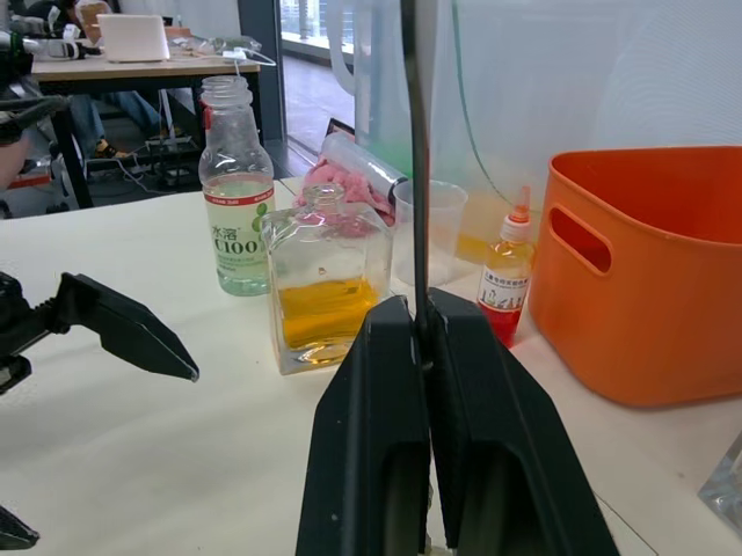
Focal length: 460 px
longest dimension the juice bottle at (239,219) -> Approximately 7.7 inches.
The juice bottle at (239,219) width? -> Approximately 2.5 inches.
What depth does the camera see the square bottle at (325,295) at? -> Approximately 13.6 inches.
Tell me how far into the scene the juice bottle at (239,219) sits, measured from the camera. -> Approximately 16.0 inches.
